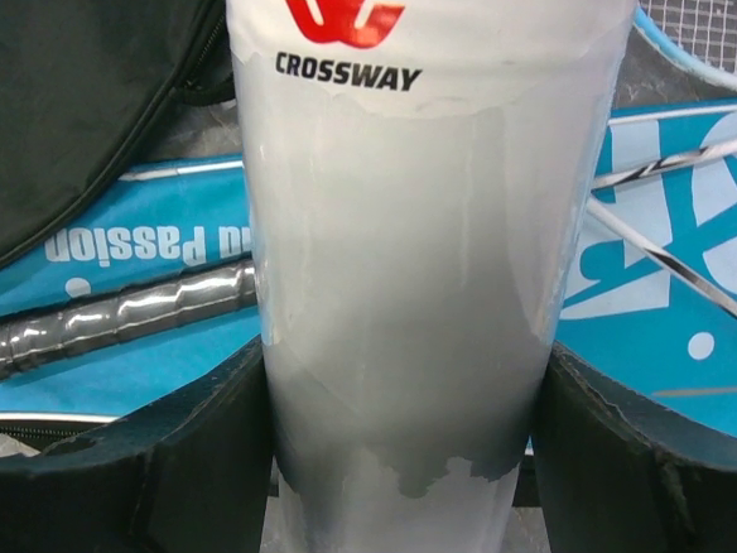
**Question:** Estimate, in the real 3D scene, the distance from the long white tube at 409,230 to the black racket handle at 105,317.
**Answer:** Just about 7.8 in.

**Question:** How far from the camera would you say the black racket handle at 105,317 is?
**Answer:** Roughly 9.4 in from the viewpoint.

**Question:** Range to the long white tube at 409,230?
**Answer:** Looks like 3.1 in.

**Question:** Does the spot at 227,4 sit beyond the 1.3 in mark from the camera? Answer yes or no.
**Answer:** yes

